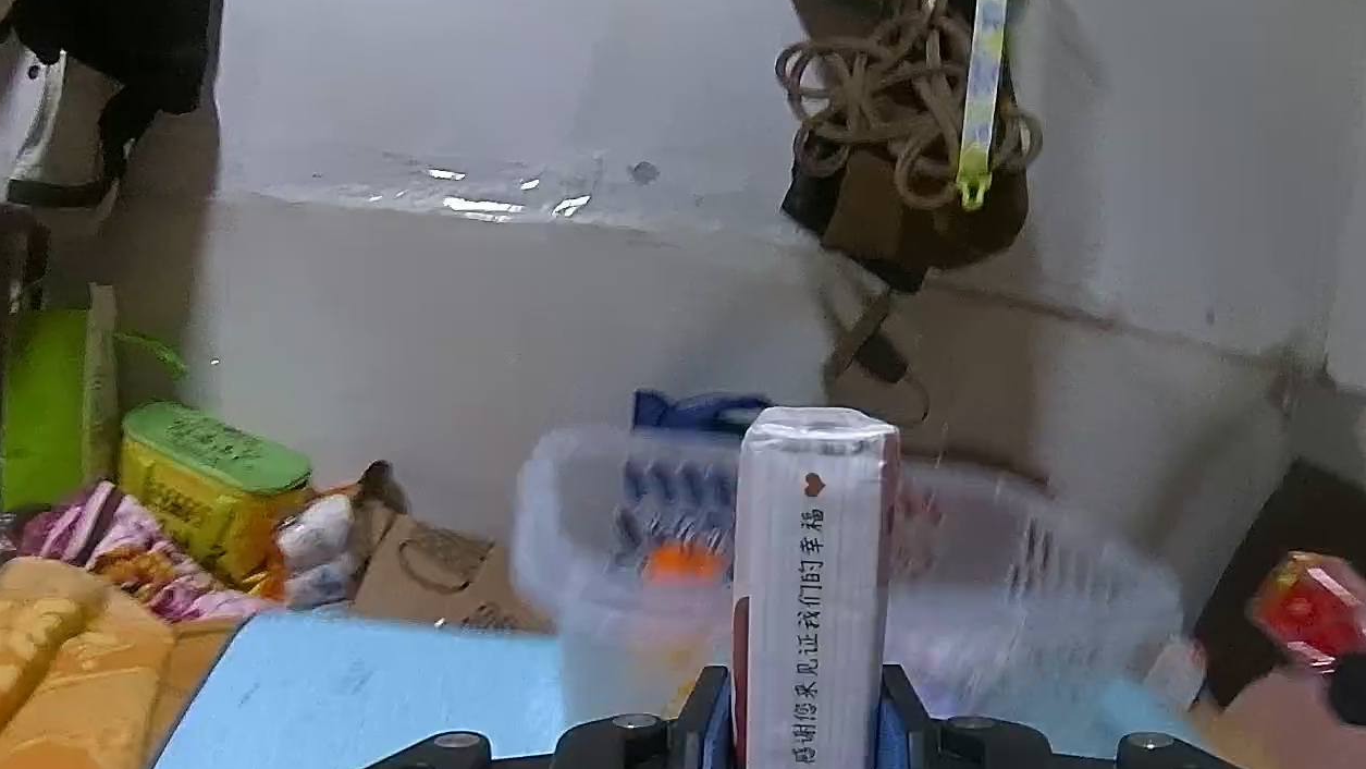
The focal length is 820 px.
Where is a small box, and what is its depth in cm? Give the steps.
Location: (814, 467)
Endpoints: (735, 609), (884, 622)
Size in the image = √((884 − 735)² + (622 − 609)²) = 150 px
Physical size ≈ 2.3 cm
Depth = focal length × physical size / size in the image = 820 × 2.3 / 150 = 12.6 cm
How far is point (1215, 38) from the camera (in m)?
1.06
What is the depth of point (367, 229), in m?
0.93
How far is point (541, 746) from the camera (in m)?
0.36
